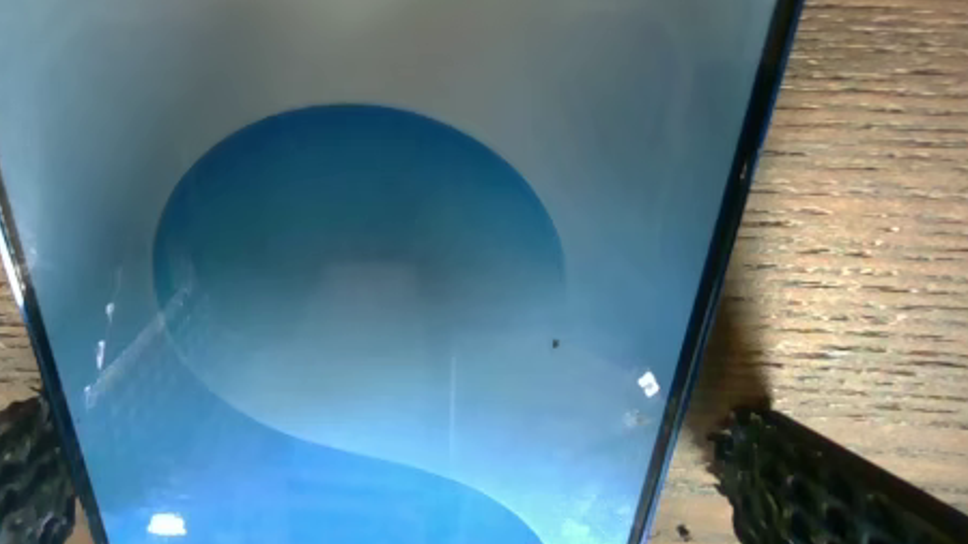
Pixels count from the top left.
claw alignment to the phone located at (351, 130) (millimeters; count right and up as positive) = -5, +48
